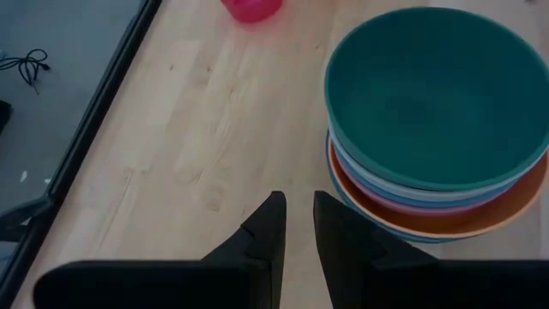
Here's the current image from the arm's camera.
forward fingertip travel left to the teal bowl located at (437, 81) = 0.15 m.
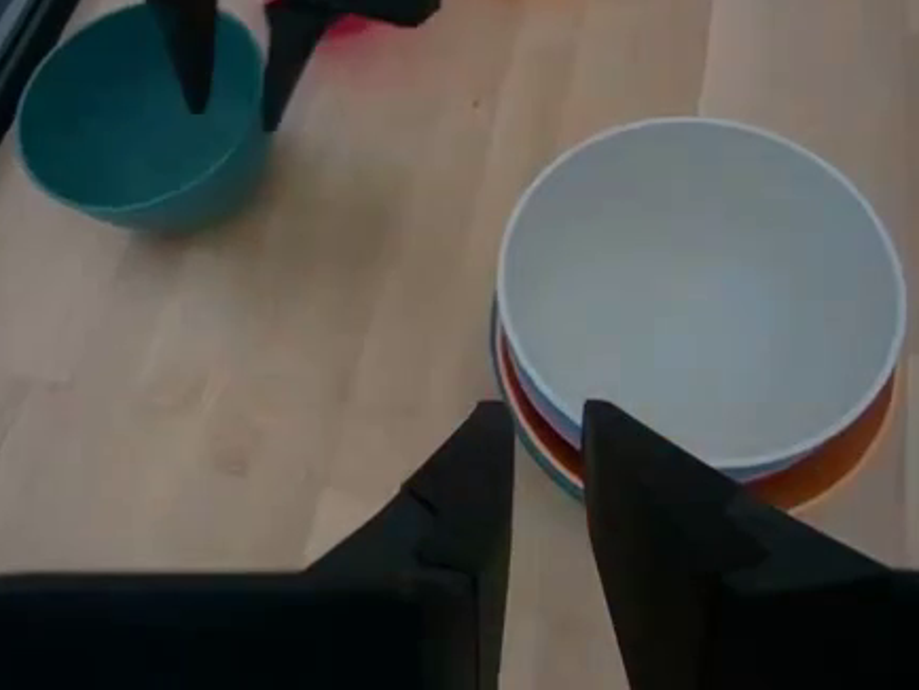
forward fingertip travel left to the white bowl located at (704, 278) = 0.18 m.
